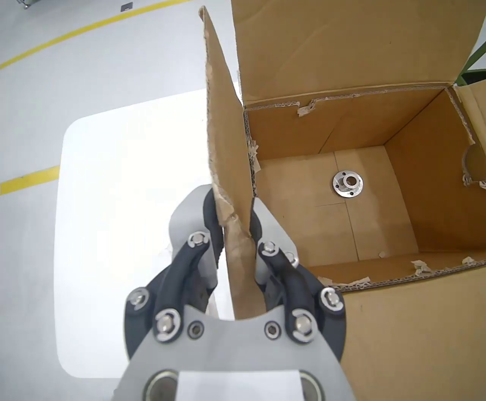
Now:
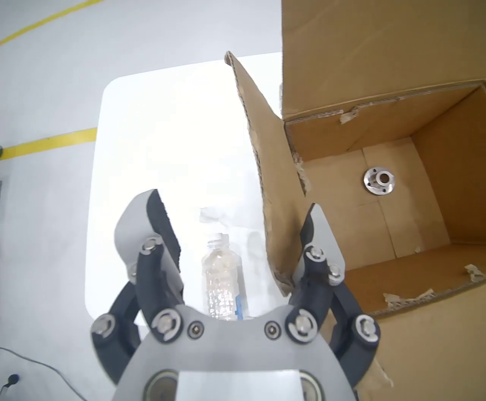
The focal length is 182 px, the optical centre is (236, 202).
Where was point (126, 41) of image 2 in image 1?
[97, 74]
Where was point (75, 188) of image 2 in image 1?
[52, 226]
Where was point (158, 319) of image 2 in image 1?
on the gripper
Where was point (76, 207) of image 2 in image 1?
[53, 246]
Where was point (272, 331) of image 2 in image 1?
on the gripper
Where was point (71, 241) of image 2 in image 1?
[51, 282]
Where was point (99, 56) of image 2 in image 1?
[71, 90]
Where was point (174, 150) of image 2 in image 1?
[138, 187]
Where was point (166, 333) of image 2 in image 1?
on the gripper
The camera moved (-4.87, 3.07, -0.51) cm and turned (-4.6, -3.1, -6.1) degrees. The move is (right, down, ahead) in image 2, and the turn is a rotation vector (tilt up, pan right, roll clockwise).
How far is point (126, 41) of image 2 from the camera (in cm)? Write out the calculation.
Match in image 1: (97, 74)
Lens distortion: too large to triangulate
Estimated depth: about 126.2 cm
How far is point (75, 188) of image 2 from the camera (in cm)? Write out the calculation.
Match in image 1: (52, 226)
Lens distortion: too large to triangulate
Estimated depth: about 108.7 cm
